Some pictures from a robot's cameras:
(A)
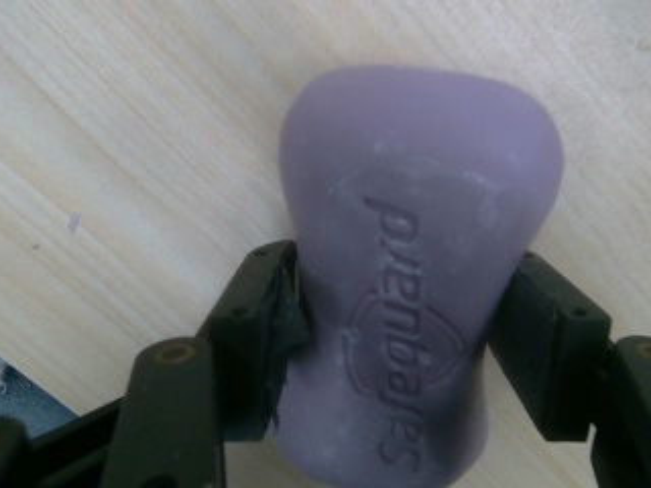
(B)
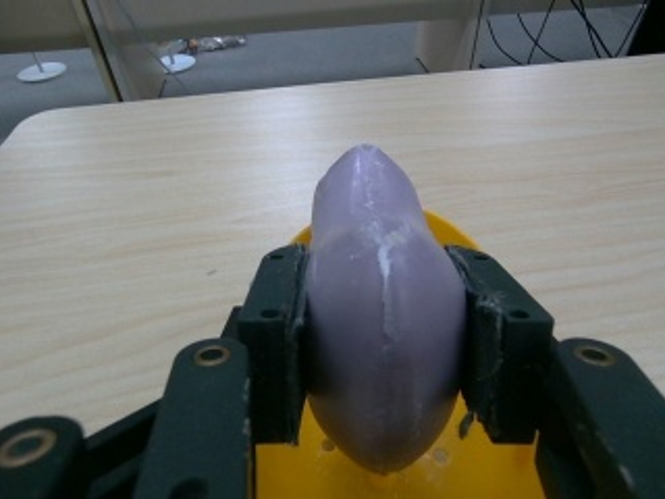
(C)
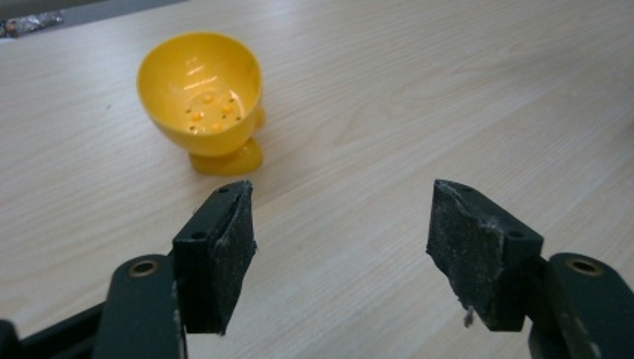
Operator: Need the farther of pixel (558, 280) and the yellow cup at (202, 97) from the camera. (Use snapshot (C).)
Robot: The yellow cup at (202, 97) is further away.
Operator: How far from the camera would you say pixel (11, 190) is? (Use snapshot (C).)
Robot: 8.3 inches from the camera.
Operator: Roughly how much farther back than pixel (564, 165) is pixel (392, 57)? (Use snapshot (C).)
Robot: Pixel (392, 57) sits 4.2 inches further back.
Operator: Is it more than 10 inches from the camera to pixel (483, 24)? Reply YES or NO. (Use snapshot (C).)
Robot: YES
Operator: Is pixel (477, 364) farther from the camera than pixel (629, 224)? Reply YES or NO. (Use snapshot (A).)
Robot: NO
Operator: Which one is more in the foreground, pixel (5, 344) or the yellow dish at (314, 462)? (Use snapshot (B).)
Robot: That would be the yellow dish at (314, 462).
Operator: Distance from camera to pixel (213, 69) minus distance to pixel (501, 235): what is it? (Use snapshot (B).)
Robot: Pixel (213, 69) is 85.8 inches farther back.
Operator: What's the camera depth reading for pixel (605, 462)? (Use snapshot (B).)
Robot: 2.0 inches from the camera.
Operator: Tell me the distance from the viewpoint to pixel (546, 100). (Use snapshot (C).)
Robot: Estimated at 11.3 inches.
